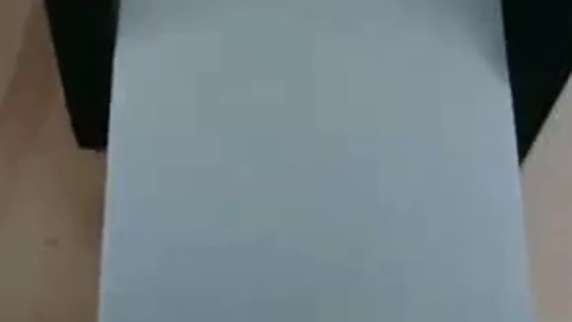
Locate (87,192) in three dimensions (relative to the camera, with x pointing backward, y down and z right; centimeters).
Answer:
(-12.0, 0.6, -3.8)

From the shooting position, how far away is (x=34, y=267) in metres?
0.113

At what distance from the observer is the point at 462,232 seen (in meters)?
0.077

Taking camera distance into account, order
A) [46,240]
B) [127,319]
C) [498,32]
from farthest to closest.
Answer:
[46,240] → [498,32] → [127,319]

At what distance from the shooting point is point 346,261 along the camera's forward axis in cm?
7.4

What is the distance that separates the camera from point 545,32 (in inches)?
3.56

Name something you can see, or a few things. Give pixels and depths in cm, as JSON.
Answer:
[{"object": "strip", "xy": [308, 277], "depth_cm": 7.2}]

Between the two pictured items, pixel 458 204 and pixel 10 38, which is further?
pixel 10 38

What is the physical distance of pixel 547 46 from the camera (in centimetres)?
9.1

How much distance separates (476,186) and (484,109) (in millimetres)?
10

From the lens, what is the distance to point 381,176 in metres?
0.078

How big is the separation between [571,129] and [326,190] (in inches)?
4.05

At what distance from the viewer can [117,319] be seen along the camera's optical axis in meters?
0.067

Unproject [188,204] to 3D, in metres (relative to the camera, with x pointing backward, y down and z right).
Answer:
(-0.073, 0.005, -0.011)

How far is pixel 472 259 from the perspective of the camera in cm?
7.6

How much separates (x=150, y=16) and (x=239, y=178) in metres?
0.024

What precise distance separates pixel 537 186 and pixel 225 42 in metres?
0.097

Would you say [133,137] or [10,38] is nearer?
[133,137]
